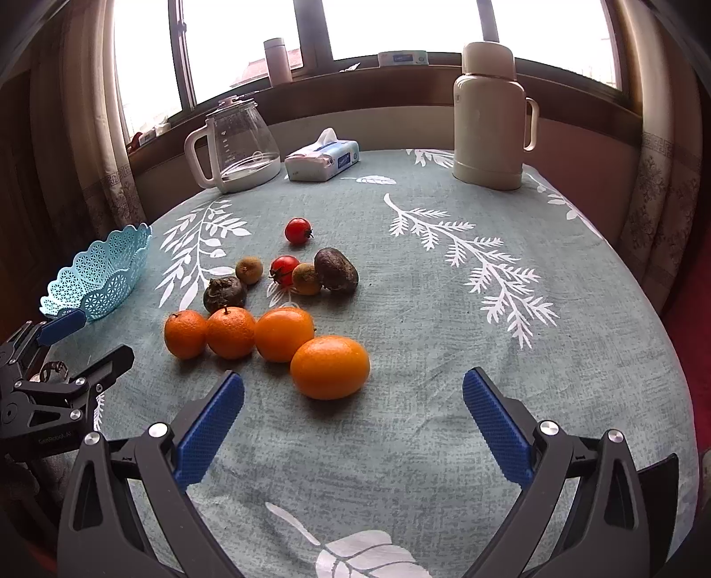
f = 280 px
Which horizontal direction does the white bottle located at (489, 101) take toward the larger smooth orange located at (332, 366) in this image, right or left? left
With the dark wrinkled fruit located at (337, 274) as the goal, is the required motion of the white bottle to the left or to the right in the image? left
Is the larger smooth orange located at (332, 366) narrow enough to fit between gripper fingers that open to 80 mm? True or false? true
Toward the dark wrinkled fruit located at (337, 274): does the larger smooth orange located at (332, 366) go closer to the camera or farther from the camera? farther
From the dark wrinkled fruit located at (337, 274), which vertical direction in the image leads to the larger smooth orange located at (332, 366)? Say up or down. down
To reach where the white bottle sits, must the larger smooth orange located at (332, 366) move closer to the camera or farther from the camera? farther
On screen, is the dark wrinkled fruit located at (337, 274) positioned down or up compared with the white bottle? down
